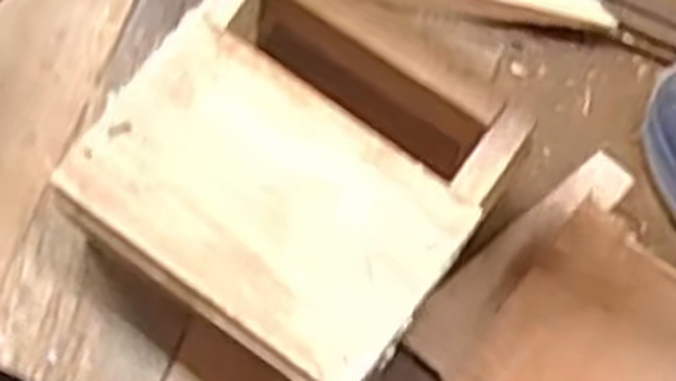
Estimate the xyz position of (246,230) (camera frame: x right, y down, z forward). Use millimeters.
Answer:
(-38, 16, 498)

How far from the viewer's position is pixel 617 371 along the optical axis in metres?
0.585

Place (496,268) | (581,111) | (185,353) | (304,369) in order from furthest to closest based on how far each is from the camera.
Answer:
(581,111), (496,268), (185,353), (304,369)

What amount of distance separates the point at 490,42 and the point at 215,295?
314mm

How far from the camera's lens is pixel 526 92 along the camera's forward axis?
2.315ft

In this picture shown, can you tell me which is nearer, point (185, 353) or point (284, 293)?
point (284, 293)

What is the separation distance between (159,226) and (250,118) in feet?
0.195

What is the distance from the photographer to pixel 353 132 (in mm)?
509

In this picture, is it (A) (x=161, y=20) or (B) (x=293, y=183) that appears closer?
(B) (x=293, y=183)

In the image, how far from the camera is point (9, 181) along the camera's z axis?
58.2cm

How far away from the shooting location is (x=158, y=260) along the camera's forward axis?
19.58 inches

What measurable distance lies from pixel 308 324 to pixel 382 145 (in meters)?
0.081

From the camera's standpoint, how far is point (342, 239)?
19.59 inches

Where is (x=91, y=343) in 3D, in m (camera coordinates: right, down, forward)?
(-0.115, 0.071, 0.561)

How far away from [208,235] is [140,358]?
9.5 cm

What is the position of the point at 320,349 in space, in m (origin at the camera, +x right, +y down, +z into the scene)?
(-0.007, 0.064, 0.484)

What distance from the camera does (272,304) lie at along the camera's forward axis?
489 mm

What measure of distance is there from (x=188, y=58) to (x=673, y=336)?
268mm

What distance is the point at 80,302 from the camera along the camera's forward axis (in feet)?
1.854

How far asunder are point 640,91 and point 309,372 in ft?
1.119

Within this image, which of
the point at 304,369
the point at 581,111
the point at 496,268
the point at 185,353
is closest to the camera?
the point at 304,369

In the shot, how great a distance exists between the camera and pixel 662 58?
73.1cm

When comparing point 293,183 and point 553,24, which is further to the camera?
point 553,24
